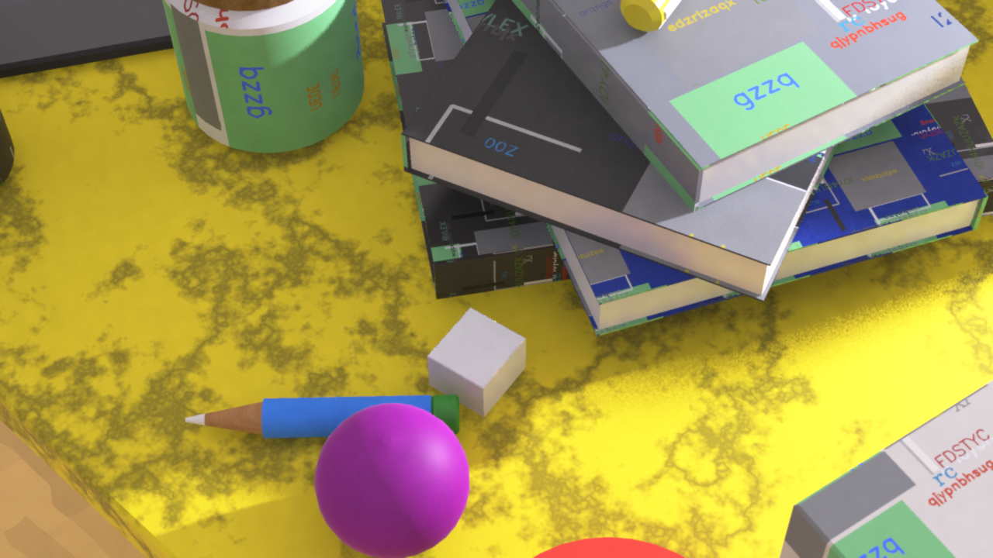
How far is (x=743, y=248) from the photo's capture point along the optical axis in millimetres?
598

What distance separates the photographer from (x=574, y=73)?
0.655 meters

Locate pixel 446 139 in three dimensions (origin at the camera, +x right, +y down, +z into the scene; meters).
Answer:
(-0.020, -0.055, 0.633)

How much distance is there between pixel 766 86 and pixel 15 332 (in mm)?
322

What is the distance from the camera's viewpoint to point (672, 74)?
0.619m

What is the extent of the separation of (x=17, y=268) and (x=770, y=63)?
1.076 feet

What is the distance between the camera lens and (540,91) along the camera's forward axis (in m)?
0.649

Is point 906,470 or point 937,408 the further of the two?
point 937,408

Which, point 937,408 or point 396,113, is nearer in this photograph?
point 937,408

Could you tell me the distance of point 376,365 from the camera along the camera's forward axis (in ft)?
2.138

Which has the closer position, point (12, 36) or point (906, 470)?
point (906, 470)

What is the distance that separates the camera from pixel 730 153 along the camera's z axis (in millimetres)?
594

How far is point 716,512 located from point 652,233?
0.359 ft

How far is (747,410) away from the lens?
2.087 feet

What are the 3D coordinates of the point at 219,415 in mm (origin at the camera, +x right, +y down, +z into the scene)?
(-108, 53, 624)

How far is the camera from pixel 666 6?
0.623m

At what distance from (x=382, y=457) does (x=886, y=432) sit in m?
0.206
